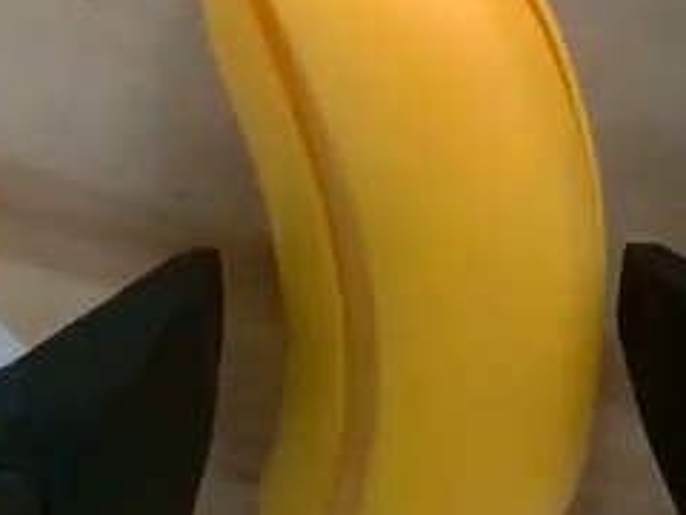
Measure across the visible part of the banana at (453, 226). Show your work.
True size ≈ 3.8 cm
Edge pixels: (269, 231), (600, 223)
Apparent size = √((600 − 269)² + (231 − 223)²) = 331 px
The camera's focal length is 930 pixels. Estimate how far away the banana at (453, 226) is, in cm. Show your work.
Distance = focal length × true size / apparent size = 930 × 3.8 / 331 = 10.7 cm
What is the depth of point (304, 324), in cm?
10.5
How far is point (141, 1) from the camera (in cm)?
11.9
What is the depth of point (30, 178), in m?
0.121
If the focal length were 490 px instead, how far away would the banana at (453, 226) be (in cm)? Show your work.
Distance = focal length × true size / apparent size = 490 × 3.8 / 331 = 5.6 cm
